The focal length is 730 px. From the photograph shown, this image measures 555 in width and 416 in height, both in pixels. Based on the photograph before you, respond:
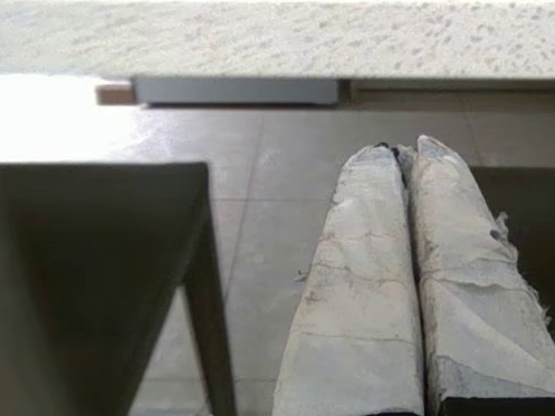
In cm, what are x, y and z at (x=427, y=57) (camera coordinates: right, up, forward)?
(6.7, 6.6, 31.6)

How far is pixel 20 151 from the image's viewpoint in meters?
2.039

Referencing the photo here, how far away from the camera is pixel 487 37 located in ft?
1.017

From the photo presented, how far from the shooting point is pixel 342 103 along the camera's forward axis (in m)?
2.209

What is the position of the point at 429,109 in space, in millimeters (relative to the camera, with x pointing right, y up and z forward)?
(460, 293, 2143)

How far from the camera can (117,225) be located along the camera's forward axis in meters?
0.666

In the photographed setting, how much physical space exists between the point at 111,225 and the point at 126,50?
360mm

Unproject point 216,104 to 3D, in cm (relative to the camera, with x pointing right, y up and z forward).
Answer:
(-17.8, 31.3, 222.0)

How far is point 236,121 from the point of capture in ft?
7.045

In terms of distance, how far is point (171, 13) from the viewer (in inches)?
12.41

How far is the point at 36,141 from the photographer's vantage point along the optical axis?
208.5 cm

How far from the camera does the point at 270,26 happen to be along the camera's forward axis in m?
0.315

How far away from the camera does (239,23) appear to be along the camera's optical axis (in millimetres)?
315

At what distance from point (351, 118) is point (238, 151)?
36.4cm
